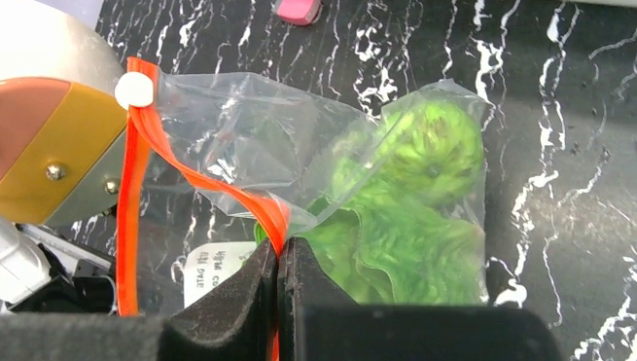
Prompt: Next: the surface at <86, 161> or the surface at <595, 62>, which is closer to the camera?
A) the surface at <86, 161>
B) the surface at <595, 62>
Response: B

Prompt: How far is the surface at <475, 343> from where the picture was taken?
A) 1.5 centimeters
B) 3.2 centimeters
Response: B

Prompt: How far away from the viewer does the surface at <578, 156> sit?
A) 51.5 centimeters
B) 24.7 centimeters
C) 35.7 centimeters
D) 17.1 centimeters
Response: C

